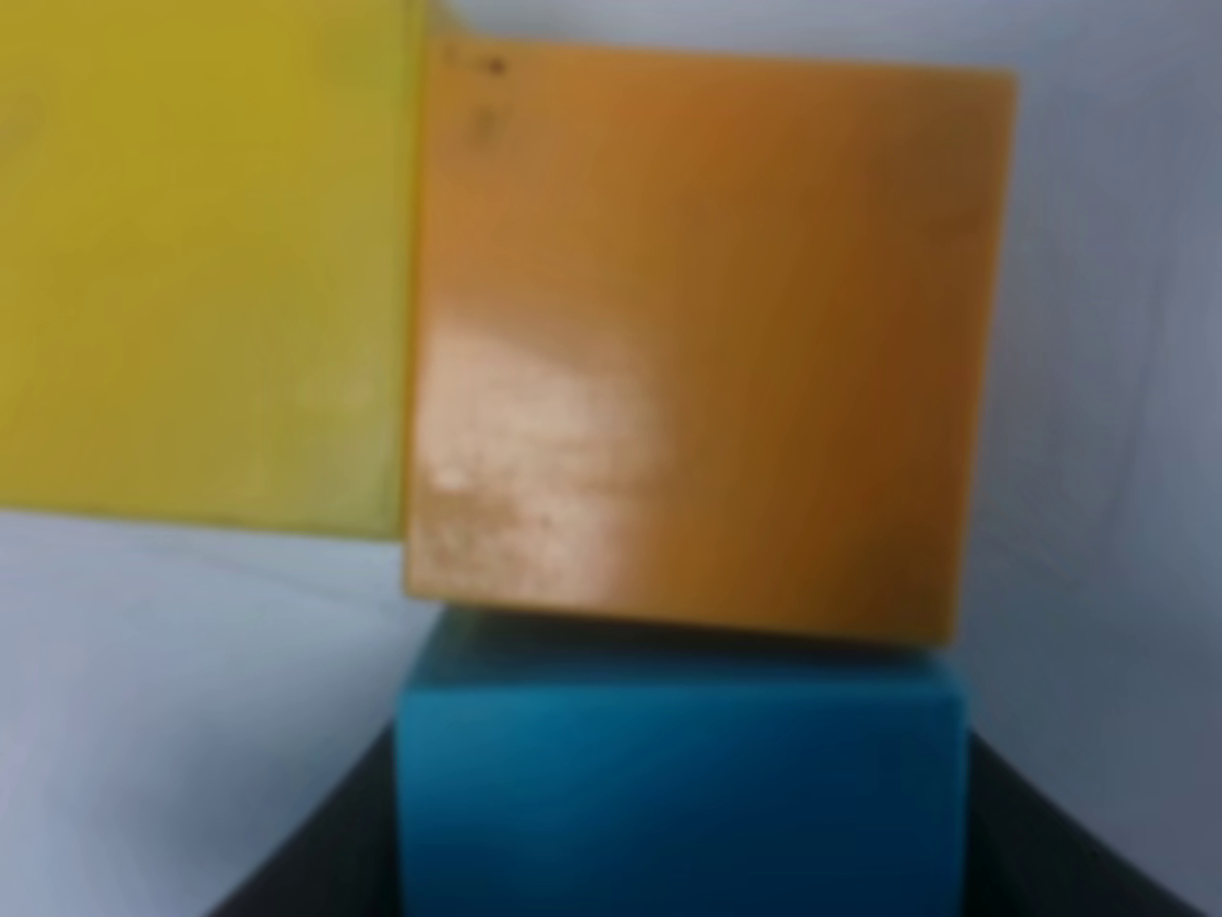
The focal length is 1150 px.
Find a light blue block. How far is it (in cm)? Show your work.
Position in the image: (678, 784)
Opposite edges: (394, 763), (967, 763)
Size in the image = 967 − 394 = 573 px
Real size ≈ 4.5 cm
Depth = focal length × real size / size in the image = 1150 × 4.5 / 573 = 9.0 cm
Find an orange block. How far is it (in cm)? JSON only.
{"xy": [695, 342], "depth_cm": 9.0}
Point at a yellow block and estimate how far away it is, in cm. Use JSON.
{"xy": [201, 258], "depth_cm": 9.1}
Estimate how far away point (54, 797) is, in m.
0.127
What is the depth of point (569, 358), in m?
0.090
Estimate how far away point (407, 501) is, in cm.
9.2
